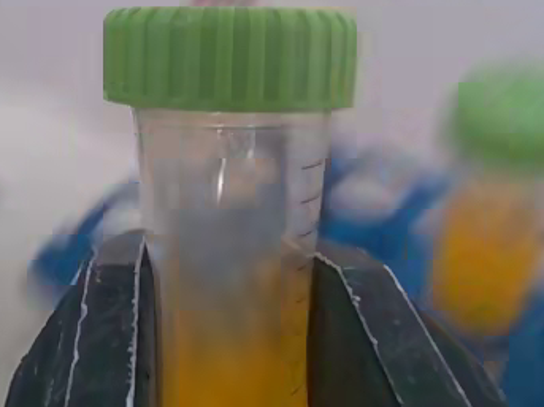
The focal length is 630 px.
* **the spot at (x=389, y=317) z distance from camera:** 7.5 cm
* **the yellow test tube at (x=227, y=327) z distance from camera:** 8.4 cm
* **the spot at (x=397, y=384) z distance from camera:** 6.5 cm
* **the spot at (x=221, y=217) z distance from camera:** 7.8 cm
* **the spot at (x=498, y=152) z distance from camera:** 15.7 cm
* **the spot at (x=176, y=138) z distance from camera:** 7.6 cm
